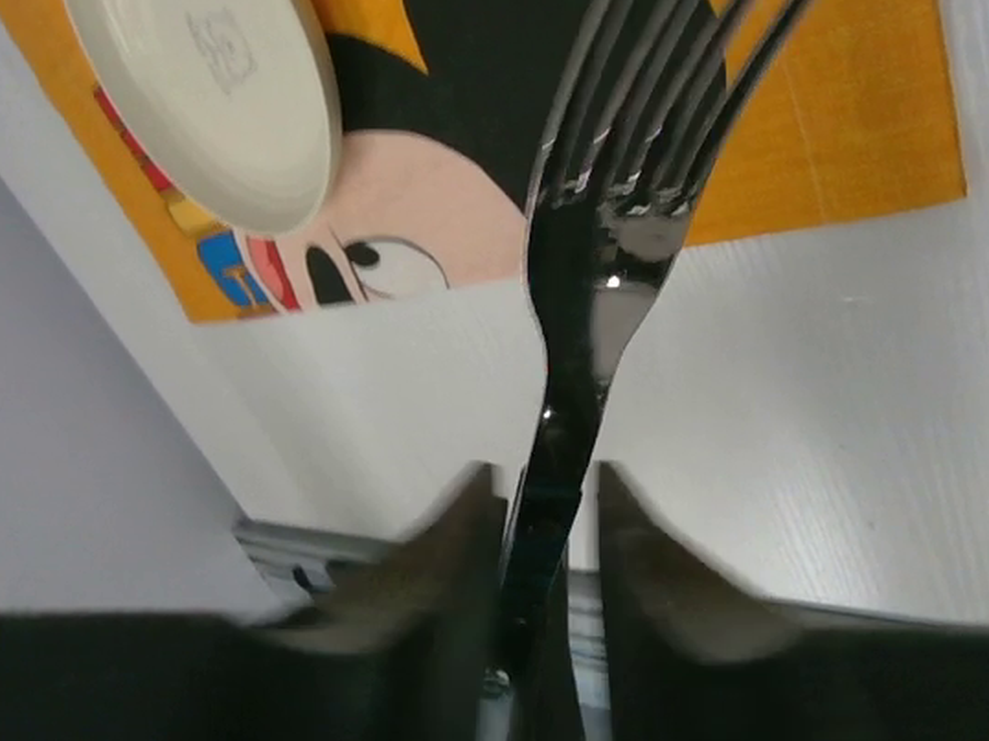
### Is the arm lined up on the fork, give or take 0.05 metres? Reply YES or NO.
NO.

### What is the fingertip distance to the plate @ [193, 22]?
The fingertips are 0.366 metres from the plate.

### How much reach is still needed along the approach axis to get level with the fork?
That'd be 0.011 metres.

